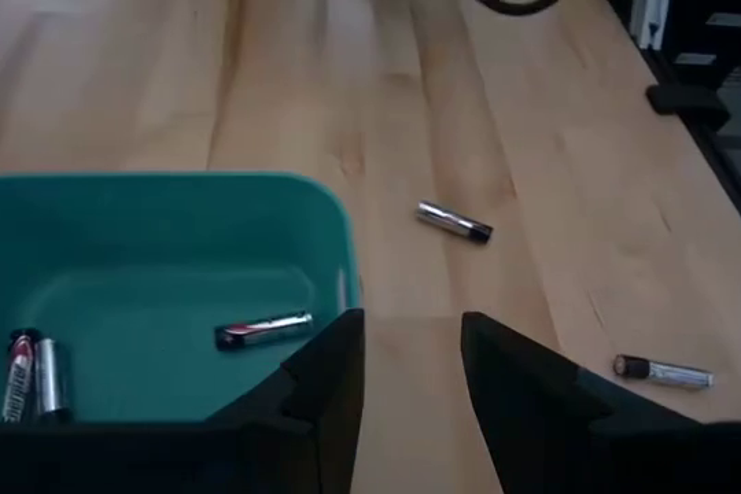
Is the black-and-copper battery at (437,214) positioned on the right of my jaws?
Yes

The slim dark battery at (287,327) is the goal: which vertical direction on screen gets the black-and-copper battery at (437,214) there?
Down

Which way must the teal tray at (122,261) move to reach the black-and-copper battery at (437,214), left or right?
Right

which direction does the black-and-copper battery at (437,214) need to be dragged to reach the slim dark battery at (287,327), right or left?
Left

